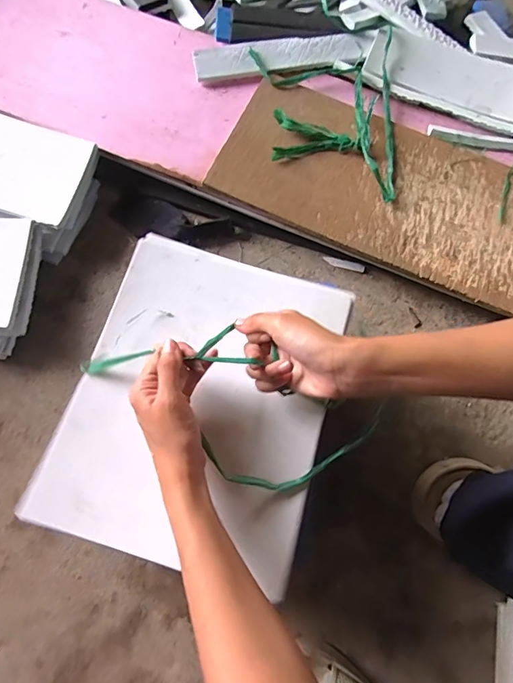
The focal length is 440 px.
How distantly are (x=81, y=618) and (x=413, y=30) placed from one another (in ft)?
3.01

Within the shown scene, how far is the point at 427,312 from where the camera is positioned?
0.62 metres

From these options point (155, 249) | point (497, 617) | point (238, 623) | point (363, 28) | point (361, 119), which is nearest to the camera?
point (238, 623)

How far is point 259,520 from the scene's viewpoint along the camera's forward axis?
380 mm

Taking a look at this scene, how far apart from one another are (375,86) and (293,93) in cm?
12.3

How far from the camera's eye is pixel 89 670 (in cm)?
48.6

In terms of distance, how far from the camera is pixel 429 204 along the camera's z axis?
60.0 centimetres

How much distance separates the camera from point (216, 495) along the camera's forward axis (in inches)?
15.02

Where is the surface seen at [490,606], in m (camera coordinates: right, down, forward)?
(0.272, 0.307, 0.515)

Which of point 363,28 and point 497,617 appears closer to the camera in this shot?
point 497,617

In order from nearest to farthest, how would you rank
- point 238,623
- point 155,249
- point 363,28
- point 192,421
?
point 238,623, point 192,421, point 155,249, point 363,28

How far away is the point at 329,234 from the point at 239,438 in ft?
1.04

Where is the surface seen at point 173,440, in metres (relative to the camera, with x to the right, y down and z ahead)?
(-0.063, 0.075, 0.333)

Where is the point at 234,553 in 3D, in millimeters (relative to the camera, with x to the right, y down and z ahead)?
(-16, 150, 312)

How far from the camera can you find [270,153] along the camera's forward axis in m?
0.62

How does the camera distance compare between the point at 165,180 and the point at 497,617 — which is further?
the point at 165,180

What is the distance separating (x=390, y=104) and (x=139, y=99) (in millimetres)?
379

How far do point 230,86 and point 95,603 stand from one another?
72.2cm

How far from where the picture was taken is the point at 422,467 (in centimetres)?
56.4

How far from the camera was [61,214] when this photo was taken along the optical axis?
588 mm

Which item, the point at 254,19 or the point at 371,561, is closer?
the point at 371,561

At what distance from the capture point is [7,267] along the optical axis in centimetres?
56.5

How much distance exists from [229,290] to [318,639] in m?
0.40
